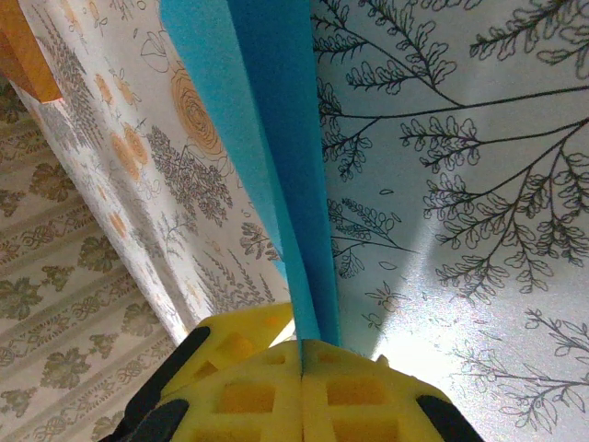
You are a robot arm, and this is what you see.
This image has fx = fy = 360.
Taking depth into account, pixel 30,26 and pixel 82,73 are 89 mm apart.
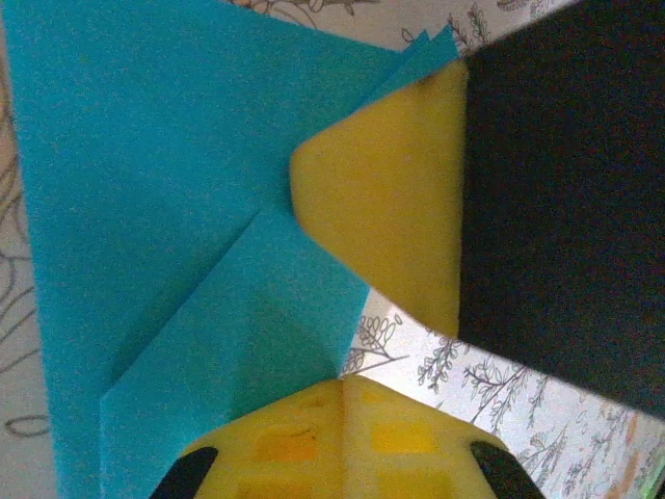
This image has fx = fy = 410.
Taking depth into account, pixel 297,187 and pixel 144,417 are 48 mm apart.
